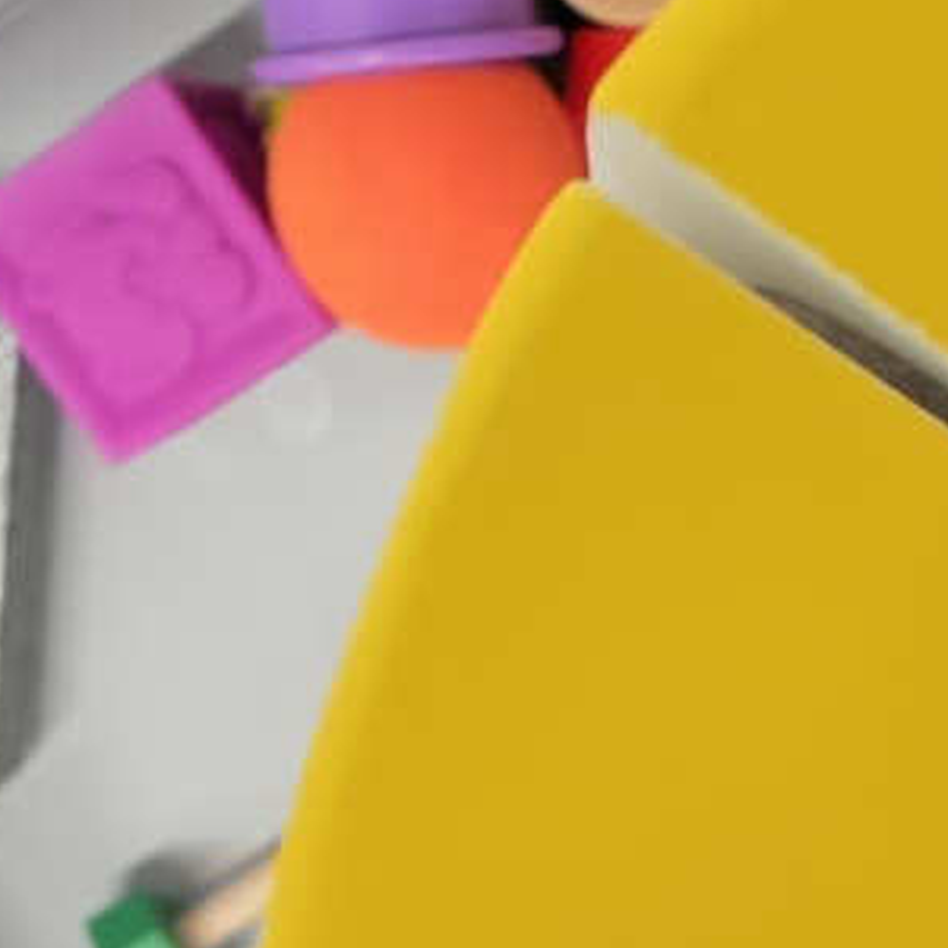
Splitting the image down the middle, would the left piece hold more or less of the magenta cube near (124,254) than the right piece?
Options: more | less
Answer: more
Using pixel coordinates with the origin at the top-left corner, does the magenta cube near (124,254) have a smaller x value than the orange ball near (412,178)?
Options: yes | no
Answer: yes
